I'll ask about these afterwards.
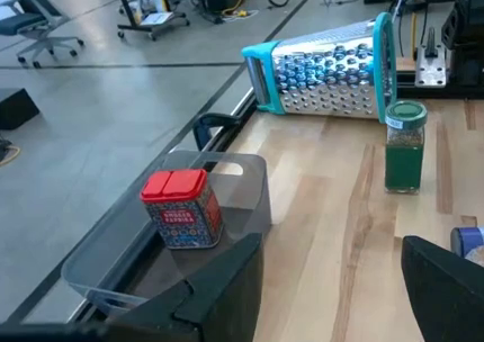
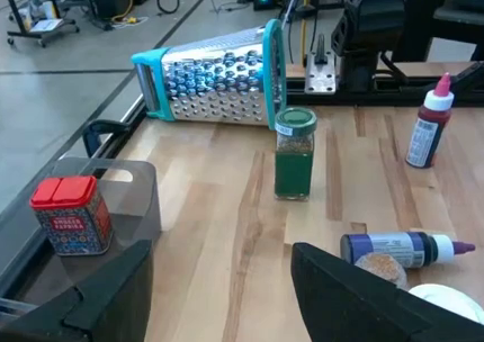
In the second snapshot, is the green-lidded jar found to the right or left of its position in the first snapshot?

left

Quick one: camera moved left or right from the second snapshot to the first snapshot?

left

